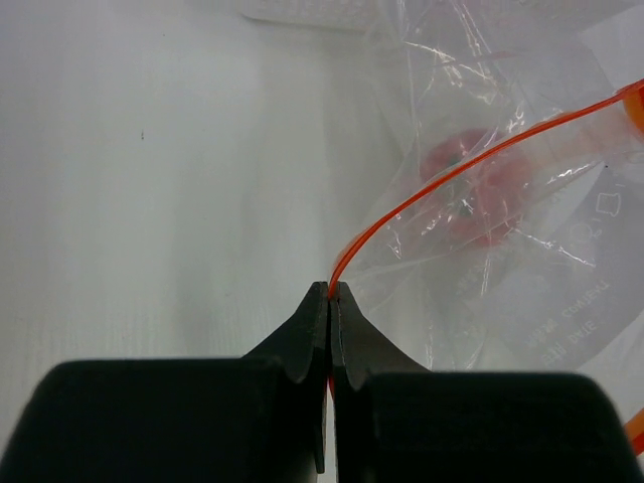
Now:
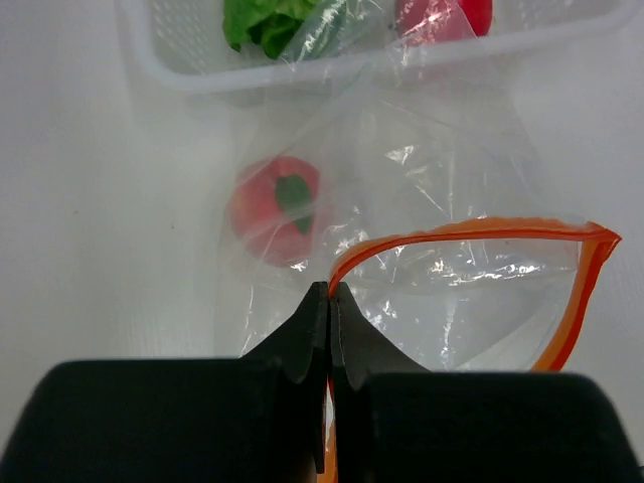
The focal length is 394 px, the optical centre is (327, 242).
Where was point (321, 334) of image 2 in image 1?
on the gripper
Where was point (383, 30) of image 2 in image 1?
out of view
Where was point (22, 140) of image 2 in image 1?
out of view
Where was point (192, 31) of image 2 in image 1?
out of view
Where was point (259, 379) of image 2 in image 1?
on the gripper
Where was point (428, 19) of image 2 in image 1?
out of view
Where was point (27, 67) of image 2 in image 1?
out of view
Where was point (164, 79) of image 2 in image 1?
out of view
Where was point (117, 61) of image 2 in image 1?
out of view
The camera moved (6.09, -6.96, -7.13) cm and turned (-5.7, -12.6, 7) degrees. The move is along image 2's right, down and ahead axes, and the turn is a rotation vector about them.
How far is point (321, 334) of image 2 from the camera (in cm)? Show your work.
Same point in image 1: it moves with the camera, so can't triangulate
Depth by eye ≈ 9.5 cm
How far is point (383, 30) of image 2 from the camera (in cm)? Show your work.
Same point in image 1: out of view, so can't triangulate
Depth by eye ≈ 31.6 cm
